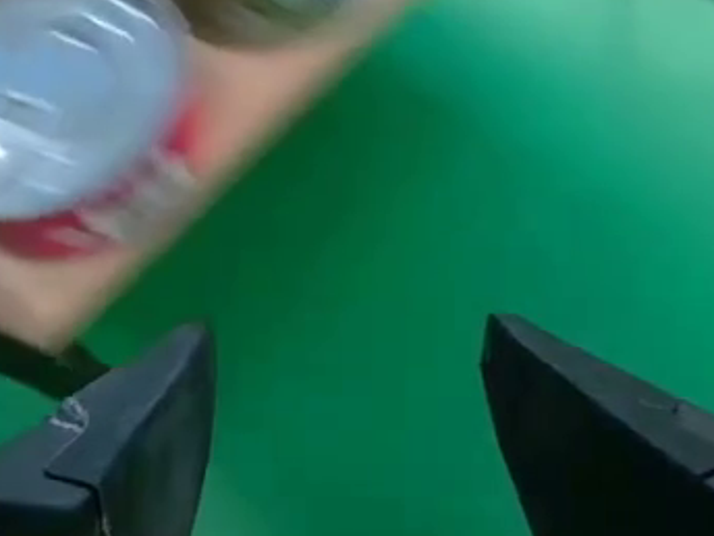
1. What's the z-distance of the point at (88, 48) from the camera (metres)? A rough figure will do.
0.18
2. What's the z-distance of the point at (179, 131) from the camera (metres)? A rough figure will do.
0.18
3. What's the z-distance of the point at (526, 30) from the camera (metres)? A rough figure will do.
0.40
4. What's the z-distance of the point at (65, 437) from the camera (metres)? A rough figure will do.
0.07
